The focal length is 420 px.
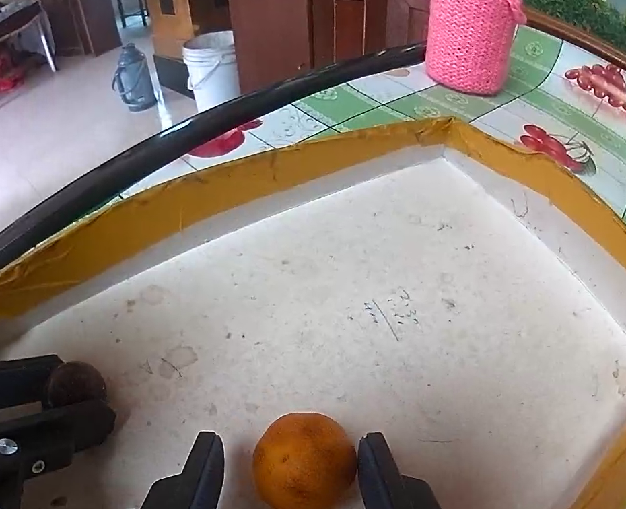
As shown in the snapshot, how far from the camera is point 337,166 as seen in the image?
0.211m

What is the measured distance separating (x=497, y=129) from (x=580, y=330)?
0.611ft

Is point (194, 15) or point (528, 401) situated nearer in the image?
point (528, 401)

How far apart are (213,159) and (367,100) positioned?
0.442 feet

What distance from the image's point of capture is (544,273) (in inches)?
7.38

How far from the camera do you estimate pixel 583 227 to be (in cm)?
17.5

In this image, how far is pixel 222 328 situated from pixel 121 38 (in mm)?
3994

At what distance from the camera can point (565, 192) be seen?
18.0 centimetres

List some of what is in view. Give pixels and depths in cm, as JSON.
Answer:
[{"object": "orange", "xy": [305, 464], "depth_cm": 10.2}]

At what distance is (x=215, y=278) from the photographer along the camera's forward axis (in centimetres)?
18.1

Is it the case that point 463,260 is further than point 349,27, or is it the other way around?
point 349,27

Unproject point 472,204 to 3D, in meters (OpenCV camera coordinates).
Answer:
(0.089, -0.031, 0.221)

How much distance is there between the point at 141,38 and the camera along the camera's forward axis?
3.074 metres

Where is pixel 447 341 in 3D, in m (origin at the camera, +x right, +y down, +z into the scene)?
(0.055, 0.034, 0.161)

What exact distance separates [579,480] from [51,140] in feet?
7.990

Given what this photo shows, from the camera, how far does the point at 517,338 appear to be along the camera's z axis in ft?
0.530

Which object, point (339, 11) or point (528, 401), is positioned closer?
point (528, 401)

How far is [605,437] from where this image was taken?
0.418 ft
